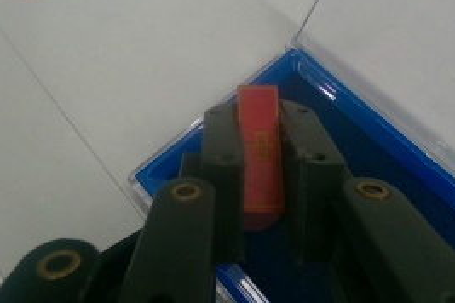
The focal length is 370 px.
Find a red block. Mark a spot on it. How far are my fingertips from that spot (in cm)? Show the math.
Where the fingertips would meet: at (251, 133), depth ≈ 11.2 cm
Red block: at (259, 120), depth ≈ 10.0 cm
Forward = object depth - fingertip depth = 10.0 - 11.2 = -1.2 cm
Right of the fingertips ≈ 0.1 cm
Down from the fingertips ≈ -0.4 cm
Straight-line distance = √(forward² + right² + down²) = √((-1.2)² + 0.1² + (-0.4)²) = 1.3 cm
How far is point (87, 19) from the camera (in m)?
0.182
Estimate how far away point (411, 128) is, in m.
0.154
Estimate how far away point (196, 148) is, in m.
0.134
